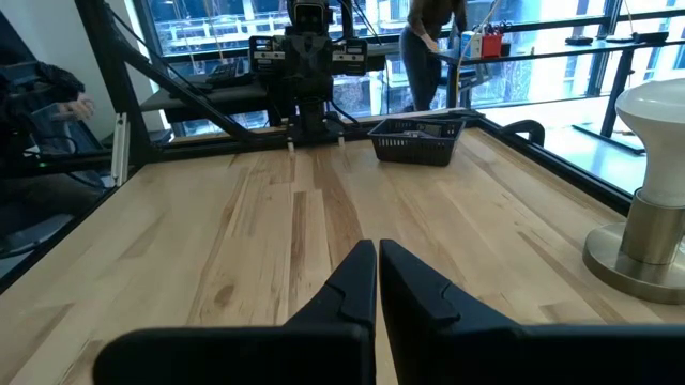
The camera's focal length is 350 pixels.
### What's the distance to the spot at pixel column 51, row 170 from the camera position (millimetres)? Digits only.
710

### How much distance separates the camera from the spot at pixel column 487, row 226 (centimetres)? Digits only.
42.8

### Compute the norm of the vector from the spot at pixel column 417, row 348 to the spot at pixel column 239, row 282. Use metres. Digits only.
0.331

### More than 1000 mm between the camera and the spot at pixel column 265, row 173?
No

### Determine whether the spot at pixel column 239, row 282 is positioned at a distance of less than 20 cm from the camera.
No

